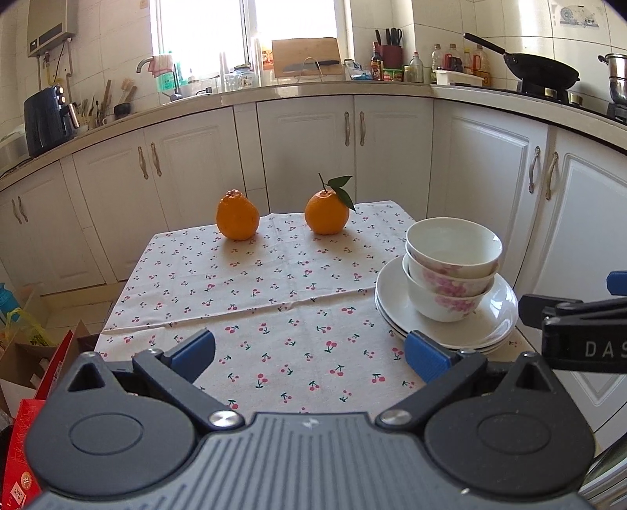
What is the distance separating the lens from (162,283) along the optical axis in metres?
0.438

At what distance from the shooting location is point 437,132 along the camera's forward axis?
1091 mm

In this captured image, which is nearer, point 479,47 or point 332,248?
point 332,248

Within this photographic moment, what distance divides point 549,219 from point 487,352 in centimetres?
66.2

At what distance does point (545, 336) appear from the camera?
0.311 ft

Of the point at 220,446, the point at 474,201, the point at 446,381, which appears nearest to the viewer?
the point at 220,446

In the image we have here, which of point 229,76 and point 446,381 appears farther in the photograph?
point 229,76

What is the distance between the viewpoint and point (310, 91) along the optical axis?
937 millimetres

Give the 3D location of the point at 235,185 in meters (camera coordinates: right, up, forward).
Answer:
(-0.304, 0.316, 1.123)

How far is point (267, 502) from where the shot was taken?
34mm

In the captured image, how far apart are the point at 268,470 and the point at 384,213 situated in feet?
1.979

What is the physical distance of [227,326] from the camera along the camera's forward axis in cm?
35.6

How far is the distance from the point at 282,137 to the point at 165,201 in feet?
1.797

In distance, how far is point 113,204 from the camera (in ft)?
3.413

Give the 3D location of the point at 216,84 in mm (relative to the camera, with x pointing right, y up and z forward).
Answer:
(-483, 925, 1243)

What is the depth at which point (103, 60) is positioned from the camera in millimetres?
1000

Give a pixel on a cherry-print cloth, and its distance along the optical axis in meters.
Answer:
(254, 290), 0.415 meters

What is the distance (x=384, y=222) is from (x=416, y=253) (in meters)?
0.309
